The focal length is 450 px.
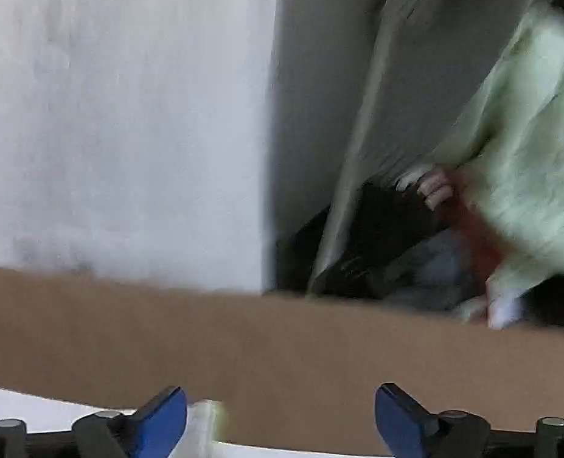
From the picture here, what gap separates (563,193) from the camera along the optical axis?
725 millimetres

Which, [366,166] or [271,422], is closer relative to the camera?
[271,422]

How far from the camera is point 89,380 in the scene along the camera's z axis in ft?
0.72

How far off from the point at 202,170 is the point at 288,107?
18.6cm

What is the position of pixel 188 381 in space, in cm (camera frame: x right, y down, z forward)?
(-5.2, 8.4, 24.0)

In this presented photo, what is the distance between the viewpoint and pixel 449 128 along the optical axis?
64.0 centimetres

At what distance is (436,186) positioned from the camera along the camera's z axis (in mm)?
756

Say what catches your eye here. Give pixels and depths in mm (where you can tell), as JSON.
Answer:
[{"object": "white sheet", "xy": [41, 83], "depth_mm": 417}, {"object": "greenish tag", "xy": [209, 420]}]

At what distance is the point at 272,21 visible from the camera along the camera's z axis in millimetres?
508

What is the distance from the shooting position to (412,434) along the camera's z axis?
0.304 ft

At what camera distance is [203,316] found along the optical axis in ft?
0.98

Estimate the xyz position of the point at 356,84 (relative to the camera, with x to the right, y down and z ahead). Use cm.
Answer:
(11.1, -22.0, 65.4)

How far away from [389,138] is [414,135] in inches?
1.49

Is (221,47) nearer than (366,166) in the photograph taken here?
Yes

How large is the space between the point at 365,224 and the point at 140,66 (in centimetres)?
43.9

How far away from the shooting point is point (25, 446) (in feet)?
0.23

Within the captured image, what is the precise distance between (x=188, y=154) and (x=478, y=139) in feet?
1.66

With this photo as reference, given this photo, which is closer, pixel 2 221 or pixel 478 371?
pixel 478 371
